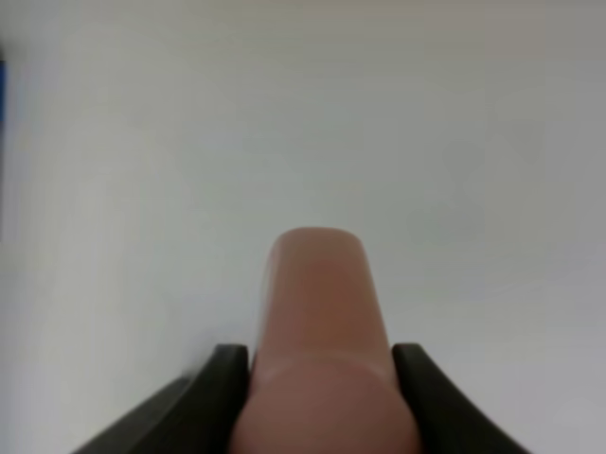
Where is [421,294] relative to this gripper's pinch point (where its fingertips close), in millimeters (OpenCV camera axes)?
(51, -1, 149)

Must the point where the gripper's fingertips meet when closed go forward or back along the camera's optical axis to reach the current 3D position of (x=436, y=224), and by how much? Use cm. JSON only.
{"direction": "forward", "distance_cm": 14.7}

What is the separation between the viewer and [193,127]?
0.281 meters

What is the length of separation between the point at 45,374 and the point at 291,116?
0.599 feet

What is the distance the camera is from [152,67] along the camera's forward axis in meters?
0.282

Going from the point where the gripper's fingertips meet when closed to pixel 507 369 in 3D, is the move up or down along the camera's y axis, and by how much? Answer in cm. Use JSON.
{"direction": "down", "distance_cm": 3.3}

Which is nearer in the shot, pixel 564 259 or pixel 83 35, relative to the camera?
pixel 564 259

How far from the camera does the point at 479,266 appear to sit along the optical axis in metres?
0.264

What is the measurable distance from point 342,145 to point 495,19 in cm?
8.8

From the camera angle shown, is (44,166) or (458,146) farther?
(44,166)

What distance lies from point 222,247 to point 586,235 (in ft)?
0.551

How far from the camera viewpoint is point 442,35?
26.2 centimetres

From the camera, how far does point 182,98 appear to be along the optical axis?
0.921 ft

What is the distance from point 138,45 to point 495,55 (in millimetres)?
169

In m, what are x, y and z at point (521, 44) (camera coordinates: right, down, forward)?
(0.098, -0.083, 0.257)

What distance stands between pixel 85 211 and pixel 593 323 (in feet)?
0.812

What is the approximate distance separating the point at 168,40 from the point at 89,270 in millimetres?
122

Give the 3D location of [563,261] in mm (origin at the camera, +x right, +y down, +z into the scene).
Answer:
(117, 14, 259)

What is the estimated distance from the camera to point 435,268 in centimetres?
26.7

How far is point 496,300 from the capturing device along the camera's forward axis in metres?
0.264

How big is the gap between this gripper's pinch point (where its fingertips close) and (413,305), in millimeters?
157

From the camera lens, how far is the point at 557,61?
25.6cm

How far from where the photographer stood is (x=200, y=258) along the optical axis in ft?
0.930

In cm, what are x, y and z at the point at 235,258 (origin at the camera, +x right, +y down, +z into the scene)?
(-3.3, 1.3, 28.1)

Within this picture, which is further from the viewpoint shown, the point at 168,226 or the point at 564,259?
the point at 168,226
